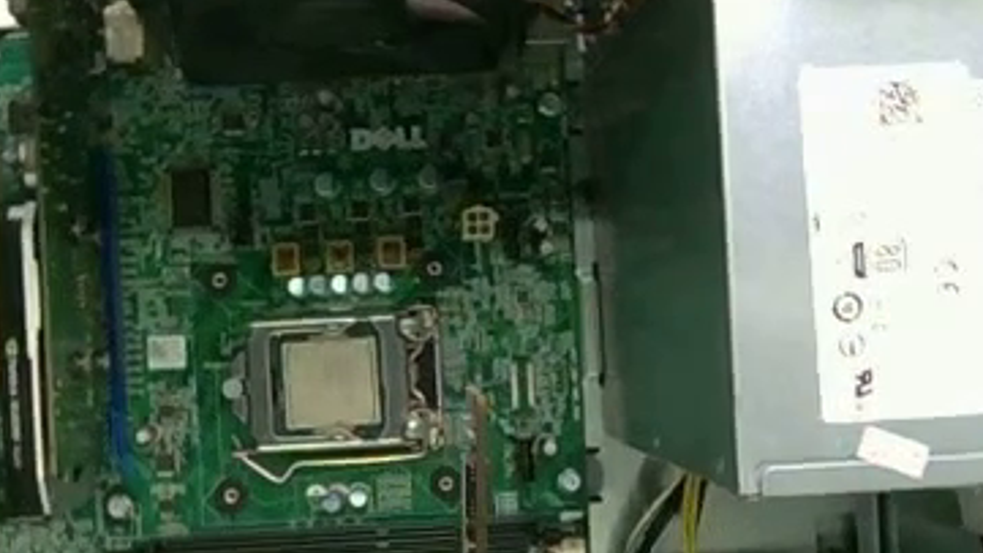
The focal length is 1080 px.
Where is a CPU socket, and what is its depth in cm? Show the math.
Location: (330, 382)
Endpoints: (232, 389), (439, 376)
Apparent size = sqrt((439 - 232)**2 + (389 - 376)**2) = 207 px
Real size ~ 7.1 cm
Depth = focal length * real size / apparent size = 1080 * 7.1 / 207 = 37.0 cm
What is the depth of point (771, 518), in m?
0.39
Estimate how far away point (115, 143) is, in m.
0.38
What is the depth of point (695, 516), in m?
0.36
